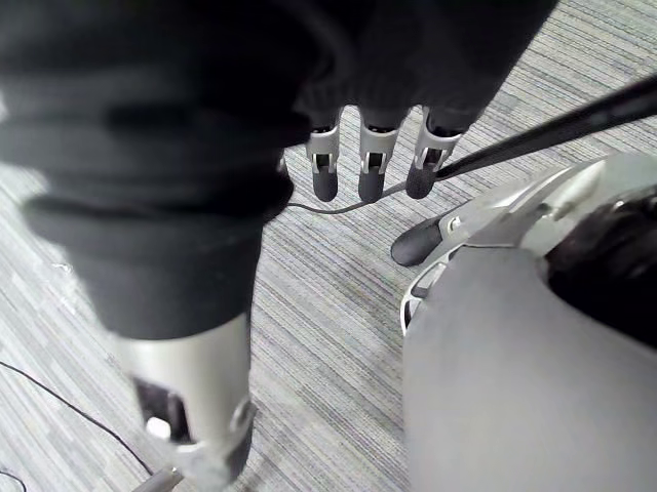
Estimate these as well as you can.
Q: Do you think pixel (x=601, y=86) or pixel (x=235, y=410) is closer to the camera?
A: Pixel (x=235, y=410)
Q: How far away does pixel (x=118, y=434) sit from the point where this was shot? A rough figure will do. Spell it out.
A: Eighty centimetres
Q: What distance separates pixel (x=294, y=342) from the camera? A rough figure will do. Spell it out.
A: Seventy centimetres
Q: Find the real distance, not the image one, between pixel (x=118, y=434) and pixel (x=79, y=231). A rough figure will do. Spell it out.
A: One hundred centimetres
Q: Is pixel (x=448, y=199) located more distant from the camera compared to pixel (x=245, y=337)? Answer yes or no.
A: Yes
